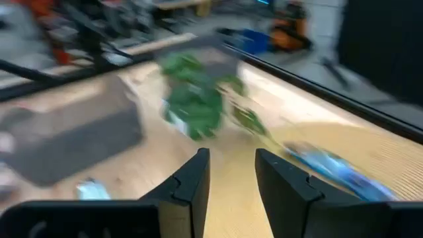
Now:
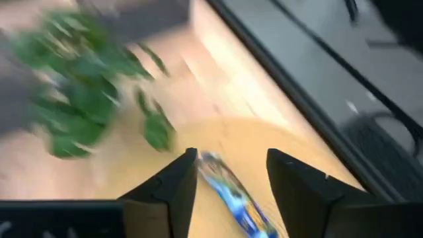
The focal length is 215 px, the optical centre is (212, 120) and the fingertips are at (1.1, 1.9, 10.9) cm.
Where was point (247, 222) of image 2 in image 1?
[359, 178]
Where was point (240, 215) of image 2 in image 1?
[348, 175]
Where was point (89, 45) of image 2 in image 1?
[197, 69]
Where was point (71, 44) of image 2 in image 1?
[190, 67]
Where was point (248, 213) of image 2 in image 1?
[357, 172]
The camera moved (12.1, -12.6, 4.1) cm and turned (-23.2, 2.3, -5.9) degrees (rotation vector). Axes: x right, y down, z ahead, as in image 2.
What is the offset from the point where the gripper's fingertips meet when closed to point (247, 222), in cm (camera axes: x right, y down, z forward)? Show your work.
In image 1: (359, 178)
Lens distortion: small
Without the rotation = (359, 178) rotated by (23.2, -2.3, 5.9) degrees = (340, 103)
Shift in y = 103 - 222 = -119 px
Pixels from centre = 103 - 120 = -17 px
Depth = (focal length × move down - pixels from centre × move ahead) / shift = (215 × (-12.6) - (-17) × 4.1) / (-119) = (-2709 - (-69.7)) / (-119) = -2639.3 / (-119) = 22.2 cm
Right of the camera = (x - centre x) × depth / focal length = (247 - 212) × 22.2 / 215 = 3.6 cm
Down from the camera = (y - centre y) × depth / focal length = (222 - 120) × 22.2 / 215 = 10.5 cm
From the fingertips = (right, down, depth) - fingertips = (3.6, 10.5, 22.2) - (1.1, 1.9, 10.9) = (2.5, 8.6, 11.3) cm
Between the fingers? no
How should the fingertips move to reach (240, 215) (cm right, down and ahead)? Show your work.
In image 1: (348, 175)
Lens distortion: small
Without the rotation = (348, 175) rotated by (23.2, -2.3, 5.9) degrees = (331, 99)
Shift in y = 99 - 215 = -116 px
Pixels from centre = 99 - 120 = -21 px
Depth = (focal length × move down - pixels from centre × move ahead) / shift = (215 × (-12.6) - (-21) × 4.1) / (-116) = (-2709 - (-86.1)) / (-116) = -2622.9 / (-116) = 22.6 cm
Right of the camera = (x - centre x) × depth / focal length = (240 - 212) × 22.6 / 215 = 2.9 cm
Down from the camera = (y - centre y) × depth / focal length = (215 - 120) × 22.6 / 215 = 10.0 cm
From the fingertips = (right, down, depth) - fingertips = (2.9, 10.0, 22.6) - (1.1, 1.9, 10.9) = (1.8, 8.1, 11.7) cm
Between the fingers? no
